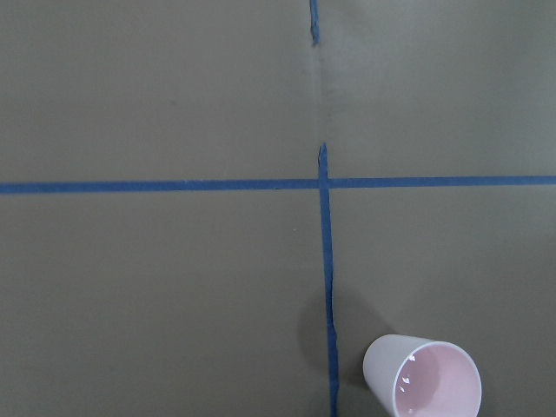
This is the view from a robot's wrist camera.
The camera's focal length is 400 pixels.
[request] Which is at a greater distance from the camera, the spot at <111, 264> or the spot at <337, 64>?
[reply] the spot at <337, 64>
[request] Quick one: depth of the spot at <448, 129> (inches)?
[reply] about 17 in
[request] Guess how far the spot at <211, 121> is from the lens. Give it in inches.
[reply] about 15 in
[request] Find the depth of the spot at <49, 145>. Give it in inches.
[reply] about 14 in
